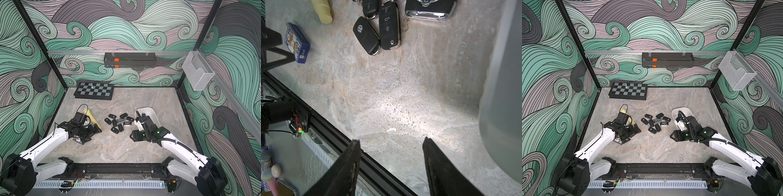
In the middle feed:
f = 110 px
From the camera's point of view, which is nearer: pixel (301, 146) or the blue card box @ (296, 42)? -> blue card box @ (296, 42)
Depth-wise, how much farther is pixel (352, 85) than pixel (519, 66), in millimeters? -> 119
I want to know how far pixel (432, 126) is from the camera. Report lengths in millimeters. -> 175
I want to know how far pixel (476, 19) is from the camera. Report lengths in millimeters. -> 143
Estimate depth: pixel (384, 85). Report lengths in millimeters. -> 209
How far from pixel (301, 146) is the blue card box @ (296, 42), in millimeters? -> 297
depth from camera for pixel (296, 125)
Report lengths in millimeters. -> 348
Any idea how far pixel (432, 126) is from pixel (519, 66), in millimeters? -> 122
